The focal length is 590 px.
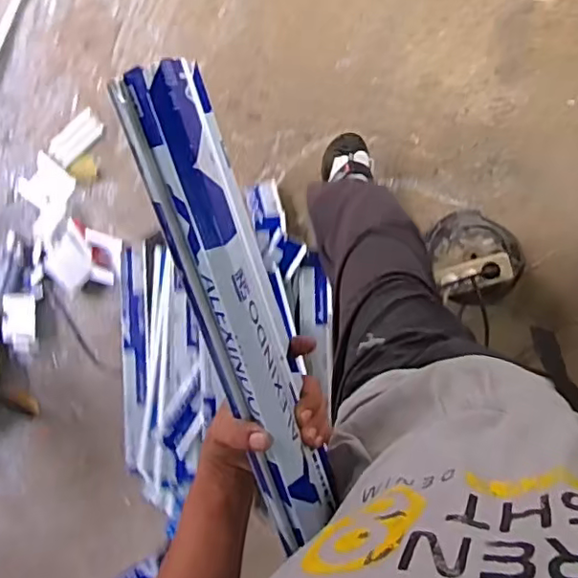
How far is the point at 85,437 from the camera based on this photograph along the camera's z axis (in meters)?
1.49

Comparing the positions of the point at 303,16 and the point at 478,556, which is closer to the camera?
the point at 478,556

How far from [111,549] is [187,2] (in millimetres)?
1382

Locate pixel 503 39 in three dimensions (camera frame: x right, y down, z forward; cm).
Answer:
(50.6, -58.7, 138.7)

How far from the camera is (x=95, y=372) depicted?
1.48 m

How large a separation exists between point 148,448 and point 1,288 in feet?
1.80

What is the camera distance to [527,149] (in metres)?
1.33

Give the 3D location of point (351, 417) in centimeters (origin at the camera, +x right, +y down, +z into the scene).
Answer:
(6.4, 13.1, 59.9)

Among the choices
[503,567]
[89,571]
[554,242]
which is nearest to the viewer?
[503,567]

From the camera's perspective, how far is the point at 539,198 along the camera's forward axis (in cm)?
134.0

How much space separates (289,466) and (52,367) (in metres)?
1.16

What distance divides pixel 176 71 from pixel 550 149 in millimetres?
1137

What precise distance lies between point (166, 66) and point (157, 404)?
112.1cm

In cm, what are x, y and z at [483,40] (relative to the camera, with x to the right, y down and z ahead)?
(46.1, -58.8, 139.5)

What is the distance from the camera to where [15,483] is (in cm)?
149.6

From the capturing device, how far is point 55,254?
146.5 centimetres

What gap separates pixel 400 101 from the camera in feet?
4.56

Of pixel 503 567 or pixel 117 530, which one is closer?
pixel 503 567

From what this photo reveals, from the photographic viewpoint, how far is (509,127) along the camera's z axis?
4.382ft

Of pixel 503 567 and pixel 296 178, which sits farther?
pixel 296 178

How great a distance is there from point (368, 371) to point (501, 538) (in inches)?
13.28

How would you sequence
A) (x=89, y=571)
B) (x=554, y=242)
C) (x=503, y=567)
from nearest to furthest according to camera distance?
(x=503, y=567) < (x=554, y=242) < (x=89, y=571)

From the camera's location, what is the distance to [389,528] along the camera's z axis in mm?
322
